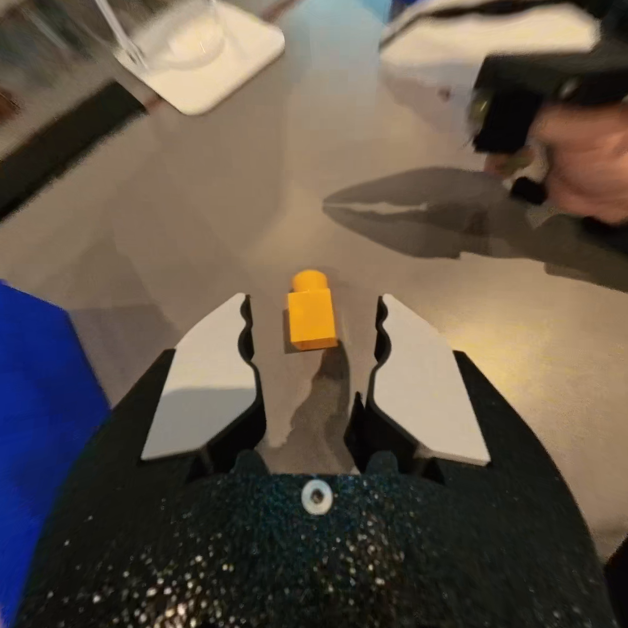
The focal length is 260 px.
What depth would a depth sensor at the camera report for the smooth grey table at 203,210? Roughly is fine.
27 centimeters
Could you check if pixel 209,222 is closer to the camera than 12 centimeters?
no
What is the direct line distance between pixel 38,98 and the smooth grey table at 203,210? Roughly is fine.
242 centimeters
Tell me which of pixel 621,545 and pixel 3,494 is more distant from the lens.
pixel 621,545
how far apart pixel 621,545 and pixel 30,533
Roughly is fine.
31 centimeters
